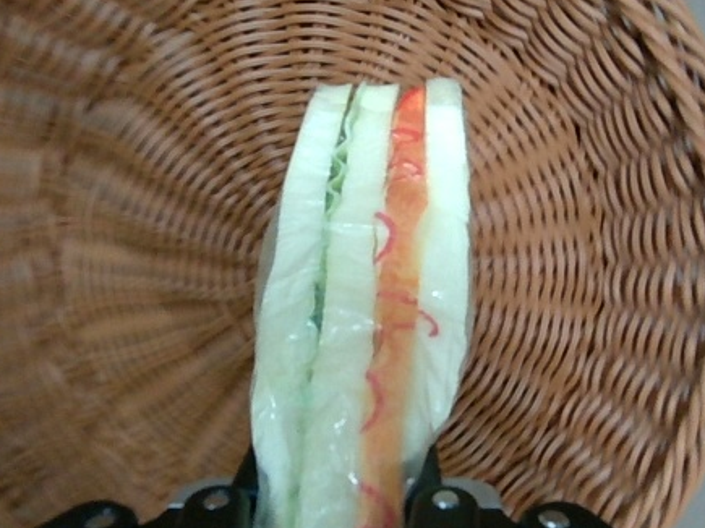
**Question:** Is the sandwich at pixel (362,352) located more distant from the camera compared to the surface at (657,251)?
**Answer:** No

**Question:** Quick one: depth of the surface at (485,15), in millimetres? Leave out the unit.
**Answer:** 221

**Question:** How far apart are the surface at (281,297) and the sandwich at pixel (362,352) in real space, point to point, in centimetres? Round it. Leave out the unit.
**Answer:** 2

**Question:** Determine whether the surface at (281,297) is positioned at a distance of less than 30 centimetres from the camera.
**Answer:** Yes

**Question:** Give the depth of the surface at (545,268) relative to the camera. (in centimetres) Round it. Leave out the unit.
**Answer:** 23

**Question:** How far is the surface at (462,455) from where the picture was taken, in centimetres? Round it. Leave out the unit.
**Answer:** 25

